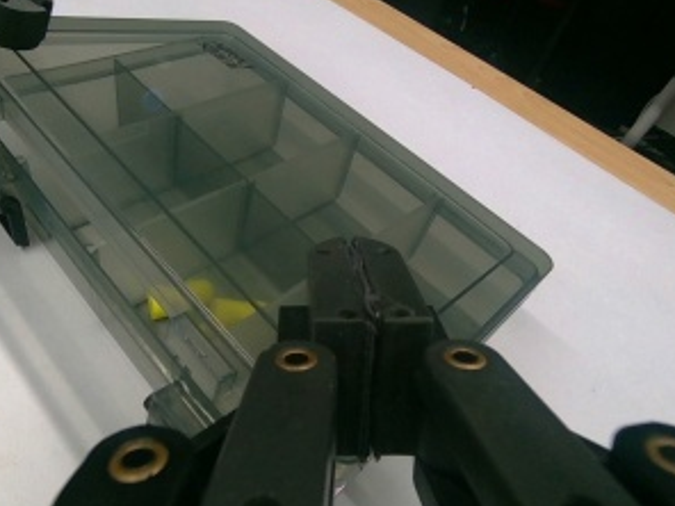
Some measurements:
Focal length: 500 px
Input: Order the point at (x=495, y=224) and the point at (x=575, y=76) by distance to the camera: which is closest?
Output: The point at (x=495, y=224)
Input: Quick check: how far is the point at (x=411, y=62) from the point at (x=502, y=313)? In centimeters, please.
Output: 27.0 centimetres
Input: The point at (x=411, y=62) is how far from the camera? In centimeters, please.
Output: 38.4 centimetres
Input: how far is the point at (x=495, y=224) from the point at (x=575, y=76) in real life
In centimeters, please.
Output: 191.0 centimetres
Input: How much distance separates the camera from the point at (x=448, y=128)? In centimeters, please.
Output: 32.9 centimetres
Input: What's the extra depth of the point at (x=265, y=137) beyond the point at (x=201, y=470)? In centimeters, please.
Output: 19.9 centimetres
